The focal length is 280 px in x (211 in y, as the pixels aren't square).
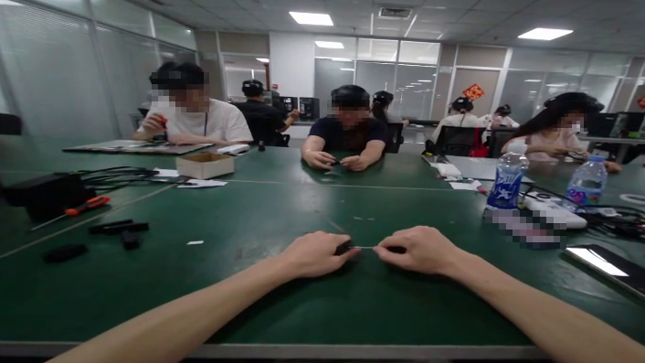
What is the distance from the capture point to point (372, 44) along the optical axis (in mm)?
5246

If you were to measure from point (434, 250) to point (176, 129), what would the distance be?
1.59m

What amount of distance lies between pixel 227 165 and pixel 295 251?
64.3cm

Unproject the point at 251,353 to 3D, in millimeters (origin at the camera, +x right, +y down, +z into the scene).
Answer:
(-66, 226, 314)

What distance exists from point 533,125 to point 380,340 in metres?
1.74

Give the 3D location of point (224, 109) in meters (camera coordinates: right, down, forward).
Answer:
(-0.511, -0.521, 1.626)

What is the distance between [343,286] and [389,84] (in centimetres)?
559.4

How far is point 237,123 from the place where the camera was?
1.64m

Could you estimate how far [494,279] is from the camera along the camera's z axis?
32.5 centimetres

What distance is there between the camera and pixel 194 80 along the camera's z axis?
5.234 feet

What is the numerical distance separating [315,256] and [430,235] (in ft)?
0.54

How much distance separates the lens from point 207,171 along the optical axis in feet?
2.99

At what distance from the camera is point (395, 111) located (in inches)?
213.40

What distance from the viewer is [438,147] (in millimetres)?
2727

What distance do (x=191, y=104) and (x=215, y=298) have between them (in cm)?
158.9

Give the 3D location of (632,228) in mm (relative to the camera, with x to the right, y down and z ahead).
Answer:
(663, 139, 507)

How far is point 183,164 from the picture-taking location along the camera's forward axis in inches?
36.31

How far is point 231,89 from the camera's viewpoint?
7.22 meters
